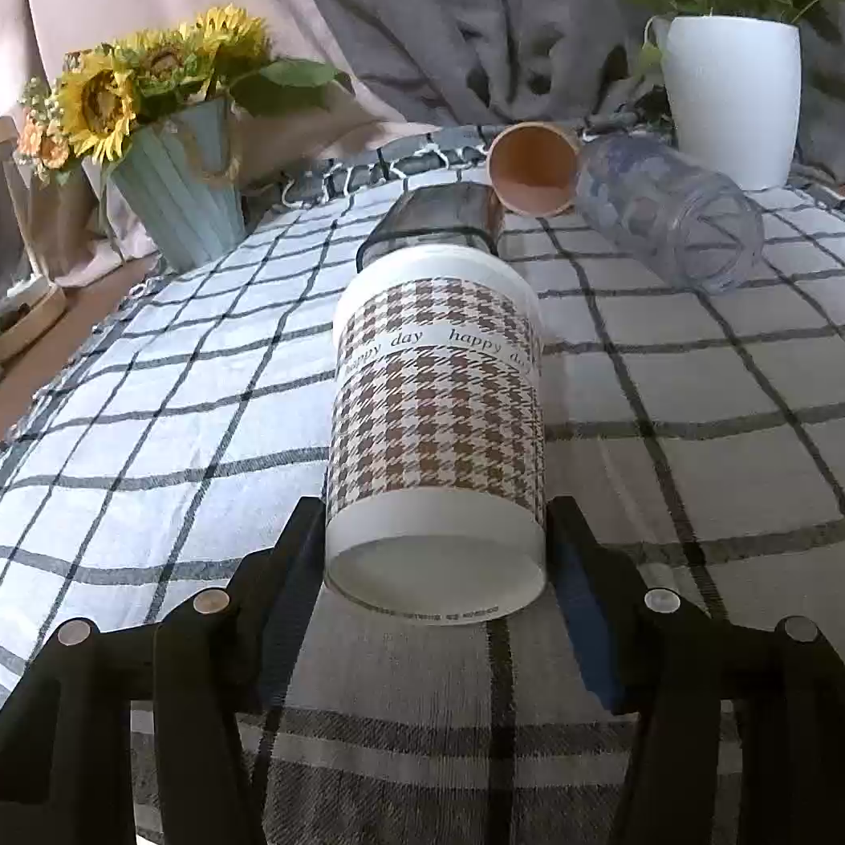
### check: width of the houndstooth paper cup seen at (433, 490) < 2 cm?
No

